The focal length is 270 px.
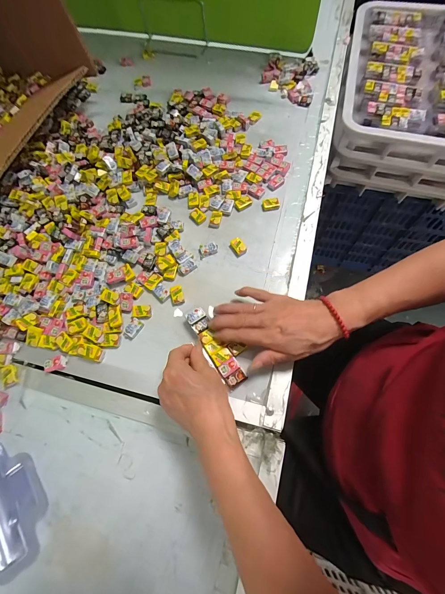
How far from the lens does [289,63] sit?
0.596 meters

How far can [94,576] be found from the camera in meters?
0.298

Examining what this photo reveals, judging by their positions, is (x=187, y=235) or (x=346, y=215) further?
(x=346, y=215)

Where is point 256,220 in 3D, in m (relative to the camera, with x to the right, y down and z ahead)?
(0.055, -0.124, 0.445)

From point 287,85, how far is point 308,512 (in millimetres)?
760

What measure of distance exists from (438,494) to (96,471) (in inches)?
13.56

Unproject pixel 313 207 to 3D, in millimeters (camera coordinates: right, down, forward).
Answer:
(150, -146, 449)

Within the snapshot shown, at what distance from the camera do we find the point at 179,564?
0.296 metres

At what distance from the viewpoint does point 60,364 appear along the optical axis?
0.373 m

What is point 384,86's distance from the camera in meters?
0.637

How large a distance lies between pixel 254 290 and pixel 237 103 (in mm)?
434

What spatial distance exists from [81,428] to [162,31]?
926 millimetres

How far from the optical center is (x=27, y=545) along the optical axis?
1.006 feet

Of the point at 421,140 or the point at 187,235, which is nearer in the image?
the point at 187,235

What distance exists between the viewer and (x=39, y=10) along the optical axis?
1.458ft

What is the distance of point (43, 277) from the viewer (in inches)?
16.33

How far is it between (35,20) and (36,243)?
1.251 feet

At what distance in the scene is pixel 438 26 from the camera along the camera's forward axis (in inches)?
30.47

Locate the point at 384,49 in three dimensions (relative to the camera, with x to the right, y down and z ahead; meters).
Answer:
(0.411, -0.629, 0.697)

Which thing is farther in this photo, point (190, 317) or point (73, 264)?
point (73, 264)

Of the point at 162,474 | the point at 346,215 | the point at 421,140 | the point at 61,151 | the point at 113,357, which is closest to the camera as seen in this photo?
the point at 162,474

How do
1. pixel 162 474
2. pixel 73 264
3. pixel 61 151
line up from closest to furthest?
pixel 162 474
pixel 73 264
pixel 61 151

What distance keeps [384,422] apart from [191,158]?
1.533 ft
